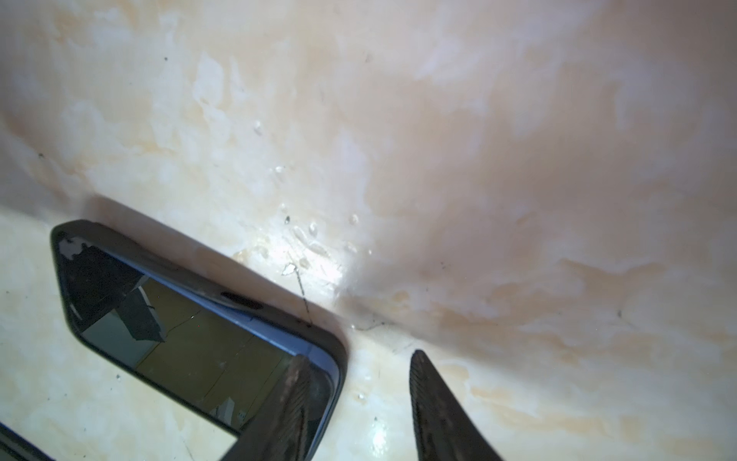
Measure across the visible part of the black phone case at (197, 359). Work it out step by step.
Actual size ≈ 15.3 cm
Endpoints: (60, 294), (329, 421)
Apparent size = √((329 - 60)² + (421 - 294)²) = 297 px
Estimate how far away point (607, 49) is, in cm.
7.3
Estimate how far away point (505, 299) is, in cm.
9.4
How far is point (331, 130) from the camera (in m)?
0.096
